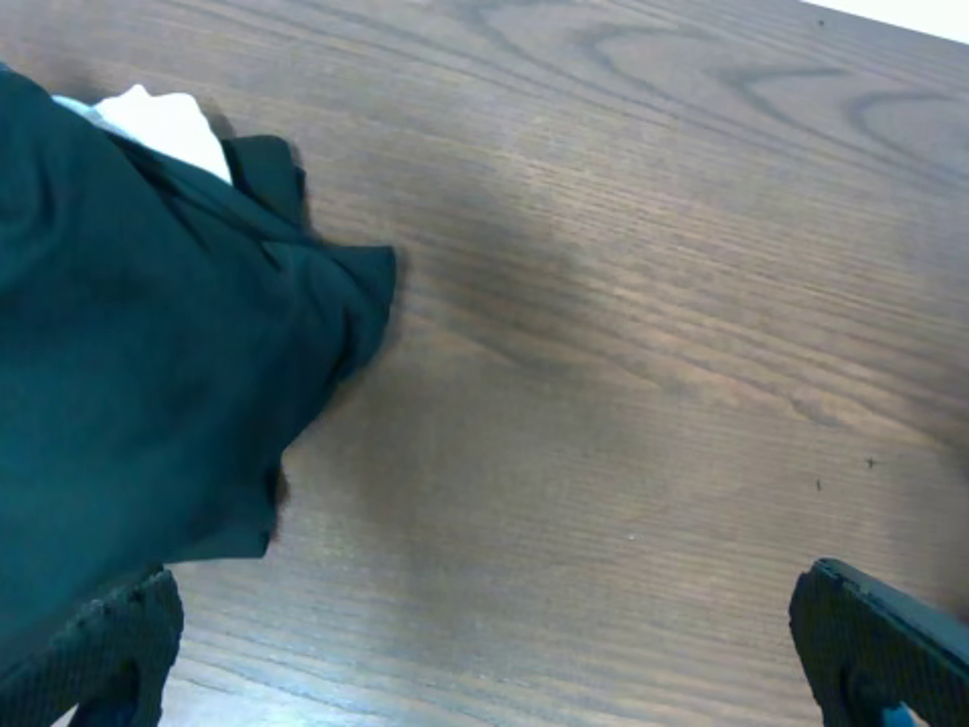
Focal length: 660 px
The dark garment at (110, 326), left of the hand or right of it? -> Left.
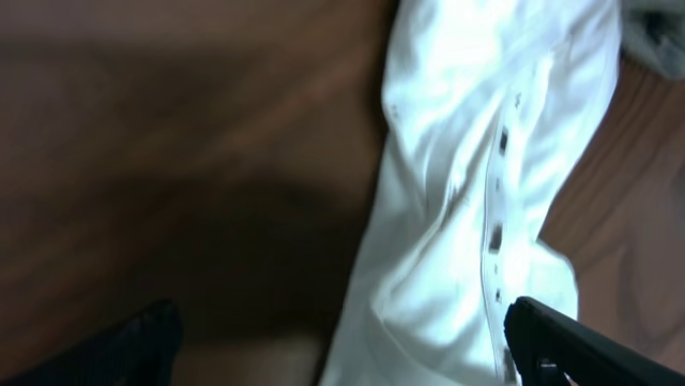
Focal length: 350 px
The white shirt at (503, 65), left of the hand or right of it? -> Right.
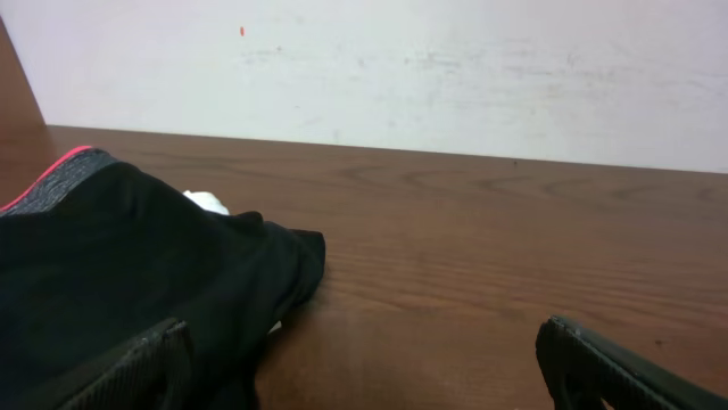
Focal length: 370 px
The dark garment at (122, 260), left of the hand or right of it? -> Left.
